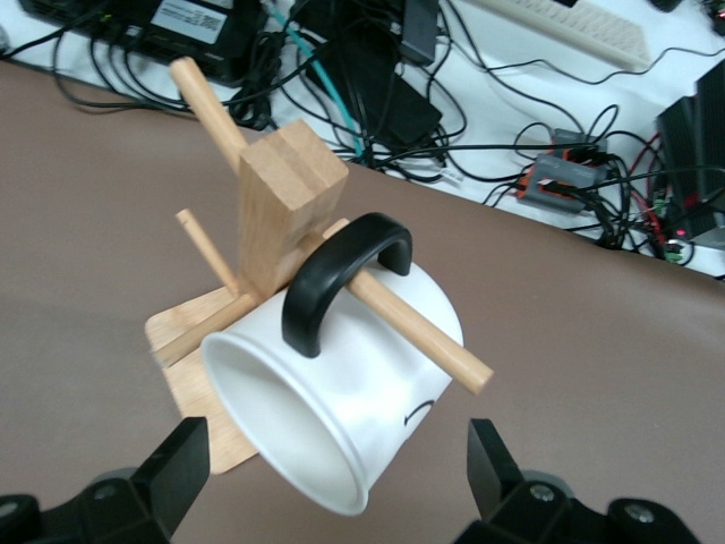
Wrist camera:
The spot at (248, 469) to the spot at (204, 107), how far? Answer in cm. Roughly is fine. Digits only. -> 35
Work out how far the spot at (248, 469) is from the camera's viewpoint. Answer in cm. Roughly is fine. Digits only. -> 41
Which has the lower depth value, the spot at (233, 475) or the spot at (360, 339)? -> spot at (360, 339)
